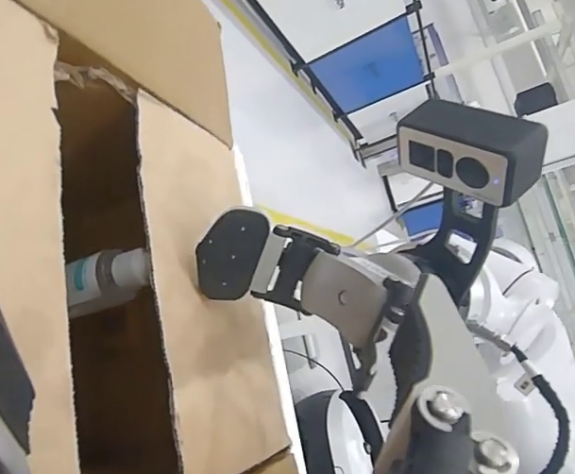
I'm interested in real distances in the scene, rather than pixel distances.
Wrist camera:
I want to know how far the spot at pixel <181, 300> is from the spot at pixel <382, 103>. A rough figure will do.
The distance is about 4.6 meters.
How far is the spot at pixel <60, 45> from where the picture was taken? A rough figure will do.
Roughly 0.2 meters from the viewpoint.
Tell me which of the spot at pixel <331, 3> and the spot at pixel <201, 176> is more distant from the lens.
Farther: the spot at pixel <331, 3>
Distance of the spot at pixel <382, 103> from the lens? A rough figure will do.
It's about 4.6 meters away.
